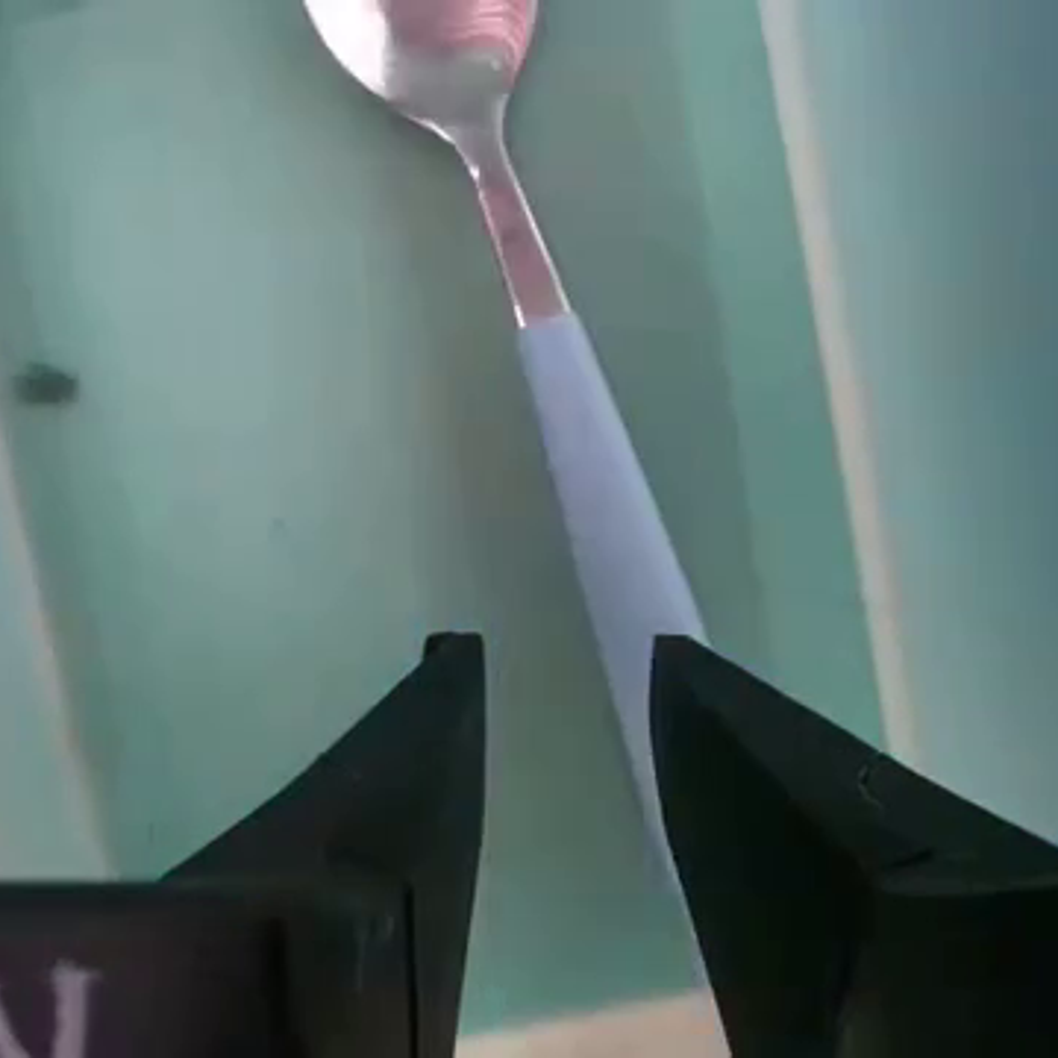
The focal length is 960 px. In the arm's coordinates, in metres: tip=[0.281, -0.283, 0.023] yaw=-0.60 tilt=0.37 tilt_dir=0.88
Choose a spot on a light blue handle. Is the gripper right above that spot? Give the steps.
Light blue handle: at (636, 589)
Going straight down, the gripper lands at: (565, 659)
Gap right in the picture ≈ 0.010 m
Gap up in the picture ≈ 0.010 m
Picture right, in the arm's axes = (cos(yaw), sin(yaw)) = (cos(-0.60), sin(-0.60)) = (0.825, -0.565)
Picture up, in the arm's axes = (-sin(yaw), cos(yaw)) = (0.565, 0.825)
Move = gap right · picture right + gap up · picture up = 0.010 · (0.825, -0.565) + 0.010 · (0.565, 0.825) = (0.014, 0.003) m
Goal = tip + move = (0.281, -0.283) + (0.014, 0.003) = (0.295, -0.280) m
Length of the move = √(0.014² + 0.003²) = 0.014 m
Lined up (within 0.02 m)? 0.014 < 0.02, so yes
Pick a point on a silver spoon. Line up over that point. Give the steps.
Silver spoon: at (433, 54)
Going straight down, the gripper lands at: (565, 659)
Gap right in the picture ≈ -0.018 m
Gap up in the picture ≈ 0.080 m
Picture right, in the arm's axes = (cos(yaw), sin(yaw)) = (cos(-0.60), sin(-0.60)) = (0.825, -0.565)
Picture up, in the arm's axes = (-sin(yaw), cos(yaw)) = (0.565, 0.825)
Move = gap right · picture right + gap up · picture up = -0.018 · (0.825, -0.565) + 0.080 · (0.565, 0.825) = (0.030, 0.076) m
Goal = tip + move = (0.281, -0.283) + (0.030, 0.076) = (0.311, -0.207) m
Length of the move = √(0.030² + 0.076²) = 0.082 m
Already lined up (within 0.02 m)? 0.082 ≥ 0.02, so no
